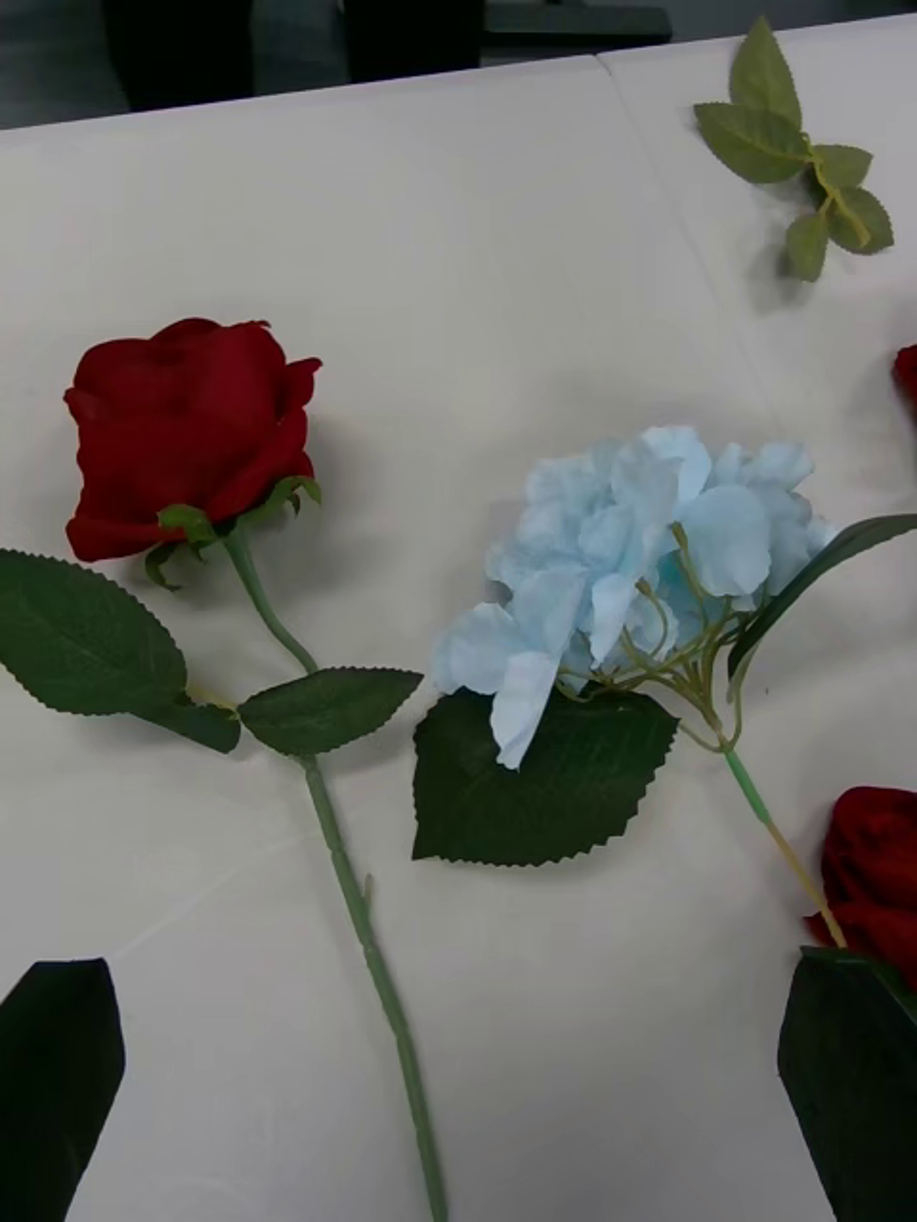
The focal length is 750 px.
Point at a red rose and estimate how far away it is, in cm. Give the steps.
Pixel: (218, 422)
Edge pixels: (79, 440), (305, 437)
Size in pixels = sqrt((305 - 79)**2 + (440 - 437)**2) = 226 px
Physical size ~ 6.3 cm
Distance from the camera = focal length * physical size / size in pixels = 750 * 6.3 / 226 = 20.9 cm
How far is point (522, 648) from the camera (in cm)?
23.7
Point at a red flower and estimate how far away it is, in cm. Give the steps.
Pixel: (870, 850)
Edge pixels: (869, 787), (869, 953)
Size in pixels = 953 - 787 = 166 px
Physical size ~ 6.5 cm
Distance from the camera = focal length * physical size / size in pixels = 750 * 6.5 / 166 = 29.4 cm
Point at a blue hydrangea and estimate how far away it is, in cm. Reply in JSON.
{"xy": [600, 558], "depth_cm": 23.3}
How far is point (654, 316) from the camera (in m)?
0.35
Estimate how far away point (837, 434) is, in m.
0.36
